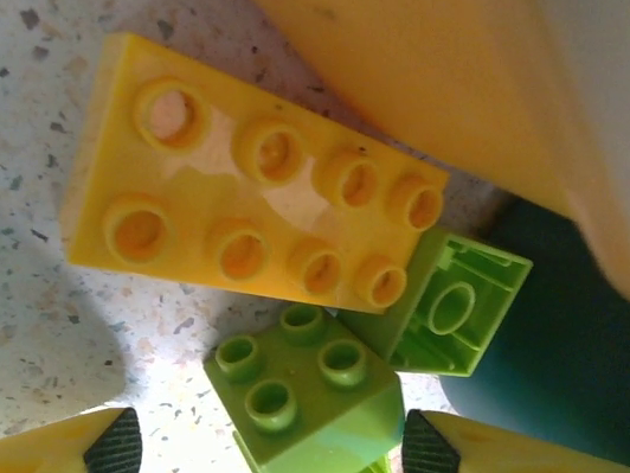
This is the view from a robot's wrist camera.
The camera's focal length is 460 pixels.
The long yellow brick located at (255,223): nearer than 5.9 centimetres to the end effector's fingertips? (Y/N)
Y.
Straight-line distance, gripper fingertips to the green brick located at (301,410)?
Approximately 1.1 centimetres.
